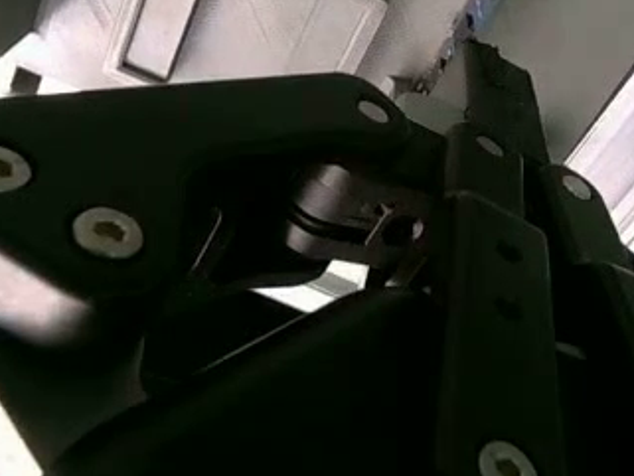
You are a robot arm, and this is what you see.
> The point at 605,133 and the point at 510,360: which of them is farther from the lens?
point at 605,133
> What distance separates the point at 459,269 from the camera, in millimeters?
89
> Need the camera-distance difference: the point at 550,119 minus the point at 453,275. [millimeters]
143
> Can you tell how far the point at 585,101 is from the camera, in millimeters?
227
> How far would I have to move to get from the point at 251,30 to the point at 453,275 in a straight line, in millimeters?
156
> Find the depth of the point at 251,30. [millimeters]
226
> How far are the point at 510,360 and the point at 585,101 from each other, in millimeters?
168
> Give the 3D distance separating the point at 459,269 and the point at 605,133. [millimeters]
169
